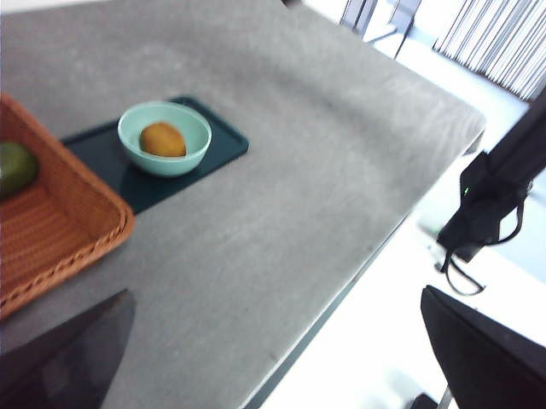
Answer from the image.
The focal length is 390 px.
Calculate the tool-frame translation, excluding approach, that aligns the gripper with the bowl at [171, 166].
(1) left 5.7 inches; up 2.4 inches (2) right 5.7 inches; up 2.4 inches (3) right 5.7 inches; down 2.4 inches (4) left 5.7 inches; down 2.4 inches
(4) left 5.7 inches; down 2.4 inches
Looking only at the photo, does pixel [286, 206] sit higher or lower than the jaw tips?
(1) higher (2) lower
(1) higher
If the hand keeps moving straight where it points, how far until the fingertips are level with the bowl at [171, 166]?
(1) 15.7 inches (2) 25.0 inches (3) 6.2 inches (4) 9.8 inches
(1) 15.7 inches
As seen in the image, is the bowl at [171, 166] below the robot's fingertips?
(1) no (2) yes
(1) no
